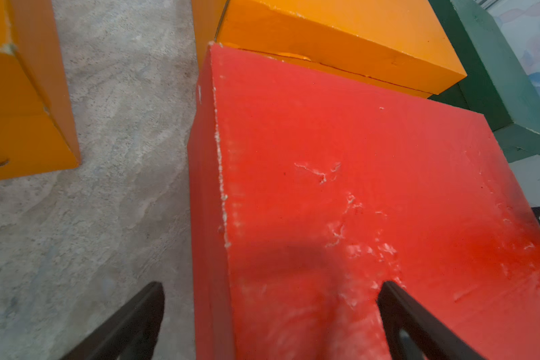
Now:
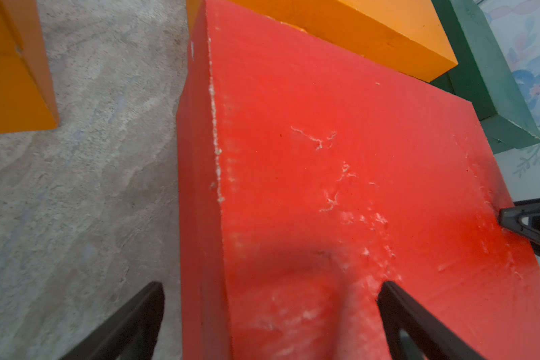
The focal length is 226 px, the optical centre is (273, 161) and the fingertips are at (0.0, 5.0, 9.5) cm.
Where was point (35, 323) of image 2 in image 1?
[59, 355]
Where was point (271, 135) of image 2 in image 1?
[276, 174]
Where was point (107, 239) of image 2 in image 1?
[125, 270]
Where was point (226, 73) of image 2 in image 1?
[231, 119]
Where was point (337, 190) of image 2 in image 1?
[343, 223]
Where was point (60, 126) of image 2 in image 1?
[81, 164]
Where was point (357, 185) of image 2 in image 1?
[363, 216]
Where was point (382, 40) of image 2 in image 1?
[385, 60]
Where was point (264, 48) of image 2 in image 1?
[267, 89]
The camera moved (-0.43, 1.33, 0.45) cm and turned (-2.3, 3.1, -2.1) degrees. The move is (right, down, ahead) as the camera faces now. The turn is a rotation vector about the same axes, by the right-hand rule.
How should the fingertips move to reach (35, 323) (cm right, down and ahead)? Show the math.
Same point in image 1: (59, 355)
Lens distortion: small, but non-square pixels can throw off triangulation
Estimated depth ≈ 13.0 cm
Right of the camera ≈ -13.8 cm
Down from the camera ≈ 8.7 cm
Offset = (right, down, depth) − fingertips = (-13.8, 8.7, 13.0) − (0.0, 5.0, 9.5) = (-13.8, 3.7, 3.5) cm
Would closing now pinch that exact spot? no
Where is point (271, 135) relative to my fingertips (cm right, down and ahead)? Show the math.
Same point in image 1: (276, 174)
Lens distortion: small, but non-square pixels can throw off triangulation
Estimated depth ≈ 11.0 cm
Right of the camera = (x − centre x) × depth ÷ focal length = (271 − 273) × 11.0 ÷ 226 = -0.1 cm
Down from the camera = (y − centre y) × depth ÷ focal length = (135 − 161) × 11.0 ÷ 226 = -1.3 cm
Offset = (right, down, depth) − fingertips = (-0.1, -1.3, 11.0) − (0.0, 5.0, 9.5) = (-0.1, -6.3, 1.5) cm
Would closing now pinch that exact spot? no
